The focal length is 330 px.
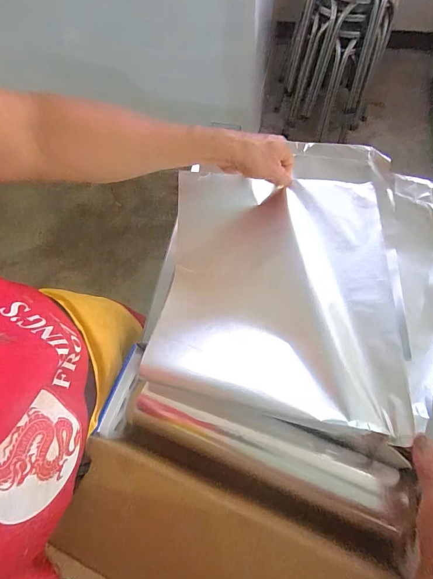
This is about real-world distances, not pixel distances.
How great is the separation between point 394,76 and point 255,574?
5.908ft

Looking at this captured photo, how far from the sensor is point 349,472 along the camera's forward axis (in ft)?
1.207

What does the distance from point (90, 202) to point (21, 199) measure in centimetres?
28.7

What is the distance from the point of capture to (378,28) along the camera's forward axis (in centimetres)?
111.6

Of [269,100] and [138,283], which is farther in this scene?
[269,100]

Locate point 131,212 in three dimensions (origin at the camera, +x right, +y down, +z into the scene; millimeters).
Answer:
(-385, -358, 1500)

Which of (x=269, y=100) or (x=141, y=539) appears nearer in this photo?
(x=141, y=539)

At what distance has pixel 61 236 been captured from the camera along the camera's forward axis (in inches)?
57.59

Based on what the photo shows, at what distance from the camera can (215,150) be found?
41.0cm

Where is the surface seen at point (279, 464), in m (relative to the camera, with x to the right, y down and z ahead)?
(0.070, 0.192, 0.379)

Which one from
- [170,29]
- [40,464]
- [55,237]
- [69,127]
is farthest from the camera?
[55,237]

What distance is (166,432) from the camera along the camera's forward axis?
1.330 feet

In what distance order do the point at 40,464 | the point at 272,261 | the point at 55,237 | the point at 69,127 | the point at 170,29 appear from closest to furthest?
the point at 40,464
the point at 69,127
the point at 272,261
the point at 170,29
the point at 55,237

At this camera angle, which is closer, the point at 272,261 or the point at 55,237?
the point at 272,261

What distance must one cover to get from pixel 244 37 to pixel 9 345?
139.9cm

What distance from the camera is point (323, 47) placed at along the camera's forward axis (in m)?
1.195

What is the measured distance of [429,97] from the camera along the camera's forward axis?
4.655 feet

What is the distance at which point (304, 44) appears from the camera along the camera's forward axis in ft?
4.171

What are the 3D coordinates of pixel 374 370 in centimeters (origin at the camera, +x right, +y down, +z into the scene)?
(18.1, 9.1, 38.1)

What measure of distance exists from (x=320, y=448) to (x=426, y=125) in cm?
171.6

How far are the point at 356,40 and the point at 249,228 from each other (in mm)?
1106

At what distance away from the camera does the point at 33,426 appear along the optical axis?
26.7 cm

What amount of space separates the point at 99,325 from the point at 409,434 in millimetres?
382
